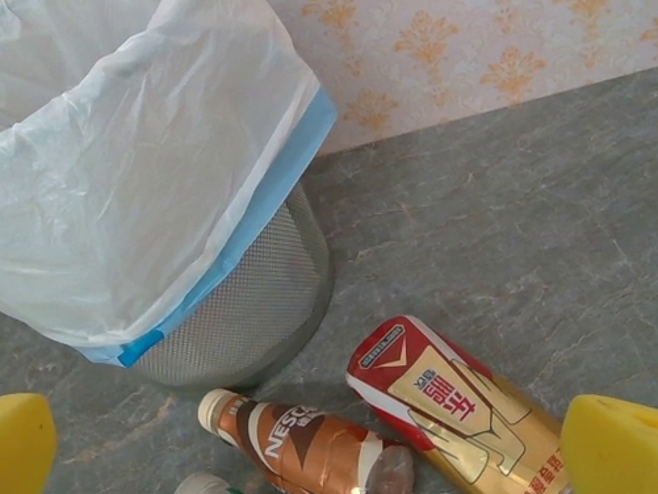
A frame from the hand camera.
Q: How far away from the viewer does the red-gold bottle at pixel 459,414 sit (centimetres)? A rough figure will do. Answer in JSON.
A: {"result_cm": 29}
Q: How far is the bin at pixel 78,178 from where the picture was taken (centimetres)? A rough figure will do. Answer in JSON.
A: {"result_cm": 22}
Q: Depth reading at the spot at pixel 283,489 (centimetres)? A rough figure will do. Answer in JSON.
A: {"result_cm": 33}
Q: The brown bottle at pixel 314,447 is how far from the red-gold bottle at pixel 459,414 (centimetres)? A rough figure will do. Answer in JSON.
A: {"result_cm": 9}
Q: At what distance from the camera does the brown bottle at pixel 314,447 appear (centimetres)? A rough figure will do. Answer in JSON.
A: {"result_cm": 31}
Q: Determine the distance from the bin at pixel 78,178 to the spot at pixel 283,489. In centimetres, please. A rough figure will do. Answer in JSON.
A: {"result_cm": 23}
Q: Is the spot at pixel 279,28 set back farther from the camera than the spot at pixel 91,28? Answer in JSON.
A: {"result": false}
